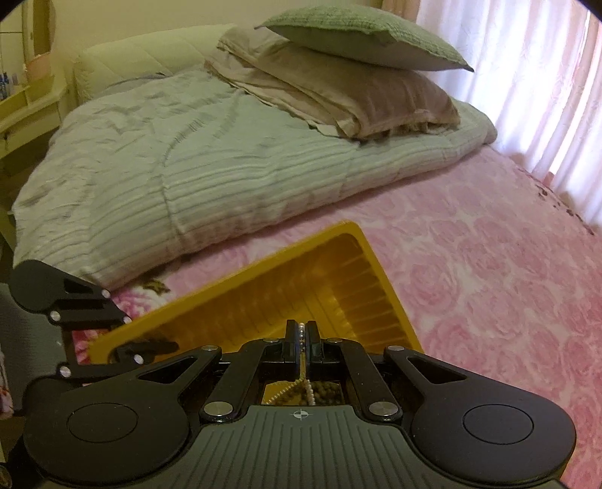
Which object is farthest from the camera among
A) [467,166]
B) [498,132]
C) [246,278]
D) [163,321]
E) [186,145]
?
[498,132]

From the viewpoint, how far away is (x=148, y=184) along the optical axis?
32.3 centimetres

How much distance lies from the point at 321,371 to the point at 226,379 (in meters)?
0.036

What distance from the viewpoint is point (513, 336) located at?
0.346 meters

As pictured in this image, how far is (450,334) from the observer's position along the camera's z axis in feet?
1.121

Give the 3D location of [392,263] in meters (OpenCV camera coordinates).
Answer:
(0.145, 0.006, 0.419)

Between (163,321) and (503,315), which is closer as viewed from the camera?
(163,321)

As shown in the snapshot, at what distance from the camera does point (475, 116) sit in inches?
32.02

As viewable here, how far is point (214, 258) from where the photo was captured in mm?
387

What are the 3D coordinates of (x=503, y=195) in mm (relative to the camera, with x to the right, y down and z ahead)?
(607, -194, 660)

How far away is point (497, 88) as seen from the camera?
111.2 centimetres

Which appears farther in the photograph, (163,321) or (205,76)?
(205,76)

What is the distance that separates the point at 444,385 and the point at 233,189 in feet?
1.145

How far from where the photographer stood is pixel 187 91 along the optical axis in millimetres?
623

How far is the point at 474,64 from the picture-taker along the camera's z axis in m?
1.150

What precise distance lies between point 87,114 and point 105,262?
547 millimetres

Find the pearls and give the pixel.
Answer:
[301,335]

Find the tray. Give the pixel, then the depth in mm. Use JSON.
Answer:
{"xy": [263, 286], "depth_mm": 245}

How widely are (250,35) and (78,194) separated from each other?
0.700m
